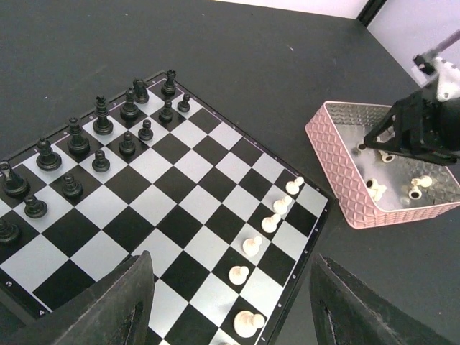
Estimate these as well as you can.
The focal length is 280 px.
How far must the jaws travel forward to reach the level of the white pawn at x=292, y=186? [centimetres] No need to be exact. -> approximately 21 centimetres
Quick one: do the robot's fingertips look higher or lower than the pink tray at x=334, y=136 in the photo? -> lower
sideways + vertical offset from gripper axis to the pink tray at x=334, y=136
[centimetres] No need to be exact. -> right: 13 centimetres; down: 4 centimetres
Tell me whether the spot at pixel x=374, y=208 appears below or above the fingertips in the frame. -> above
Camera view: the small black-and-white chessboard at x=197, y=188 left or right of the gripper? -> left
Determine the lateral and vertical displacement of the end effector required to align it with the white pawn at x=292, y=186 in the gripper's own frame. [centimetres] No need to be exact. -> right: 7 centimetres; down: 8 centimetres
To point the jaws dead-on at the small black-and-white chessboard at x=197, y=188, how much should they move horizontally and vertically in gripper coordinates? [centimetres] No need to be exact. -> left: 4 centimetres; down: 7 centimetres
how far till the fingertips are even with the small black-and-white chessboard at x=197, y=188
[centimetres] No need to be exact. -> approximately 18 centimetres
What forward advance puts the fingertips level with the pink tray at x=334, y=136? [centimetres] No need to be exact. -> approximately 28 centimetres
